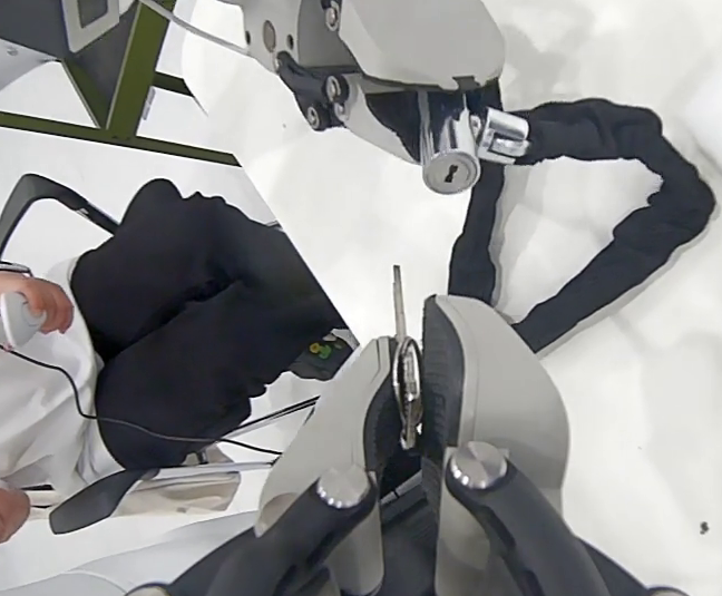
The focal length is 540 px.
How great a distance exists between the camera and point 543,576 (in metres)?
0.07

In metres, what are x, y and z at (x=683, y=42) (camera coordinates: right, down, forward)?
(0.154, -0.124, 0.243)

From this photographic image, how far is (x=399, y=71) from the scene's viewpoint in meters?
0.17

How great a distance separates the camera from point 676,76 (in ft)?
0.81

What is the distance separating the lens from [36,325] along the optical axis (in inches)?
32.28

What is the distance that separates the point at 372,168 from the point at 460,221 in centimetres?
9.2

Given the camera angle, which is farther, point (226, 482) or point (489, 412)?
point (226, 482)

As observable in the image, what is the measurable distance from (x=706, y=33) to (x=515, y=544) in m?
0.27

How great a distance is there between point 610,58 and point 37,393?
32.88 inches

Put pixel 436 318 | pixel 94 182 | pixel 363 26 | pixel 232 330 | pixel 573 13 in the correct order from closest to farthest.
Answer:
1. pixel 436 318
2. pixel 363 26
3. pixel 573 13
4. pixel 232 330
5. pixel 94 182

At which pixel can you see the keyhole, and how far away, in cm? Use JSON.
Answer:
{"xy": [450, 171], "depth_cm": 18.6}

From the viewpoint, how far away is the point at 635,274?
255 mm

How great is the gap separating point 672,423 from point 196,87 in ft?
1.79

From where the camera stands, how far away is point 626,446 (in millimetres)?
274

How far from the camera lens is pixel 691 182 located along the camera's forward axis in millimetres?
228

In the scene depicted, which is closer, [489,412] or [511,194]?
[489,412]

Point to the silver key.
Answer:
(400, 309)

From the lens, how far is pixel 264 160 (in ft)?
1.67

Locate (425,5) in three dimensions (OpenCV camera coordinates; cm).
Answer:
(2.0, -9.6, 17.9)
